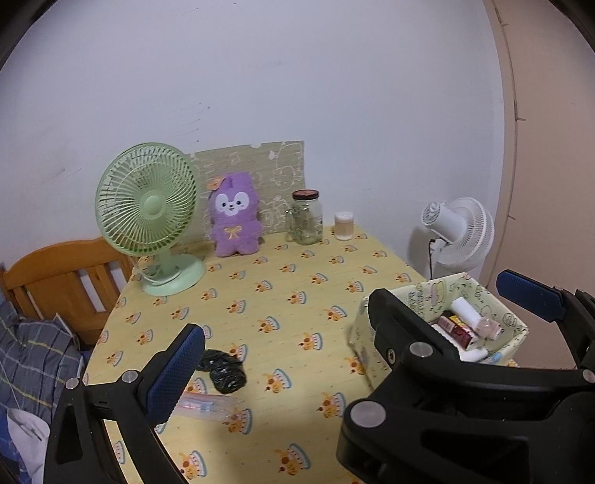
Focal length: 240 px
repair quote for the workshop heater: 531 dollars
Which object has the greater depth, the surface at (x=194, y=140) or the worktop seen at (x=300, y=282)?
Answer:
The surface at (x=194, y=140).
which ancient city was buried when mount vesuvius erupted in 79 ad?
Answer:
pompeii was buried by the eruption.
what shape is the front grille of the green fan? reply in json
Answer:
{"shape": "round"}
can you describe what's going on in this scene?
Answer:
a table with a yellow patterned cover stands against a pale wall, holding a green fan, a purple plush toy, a glass jar and a box of small items. a white fan is off to the right, and there's a wooden headboard or chair back on the left. black gripper parts show at the bottom of the view.
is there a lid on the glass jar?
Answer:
yes, there is
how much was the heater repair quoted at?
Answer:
531 dollars
